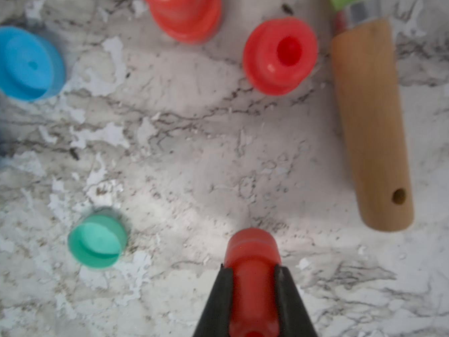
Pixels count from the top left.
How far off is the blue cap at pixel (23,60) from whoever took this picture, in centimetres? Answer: 9.4 centimetres
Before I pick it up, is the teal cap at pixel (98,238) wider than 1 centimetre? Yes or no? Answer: yes
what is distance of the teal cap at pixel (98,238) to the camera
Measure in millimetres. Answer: 118 millimetres
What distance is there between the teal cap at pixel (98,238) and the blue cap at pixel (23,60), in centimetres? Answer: 8.4 centimetres
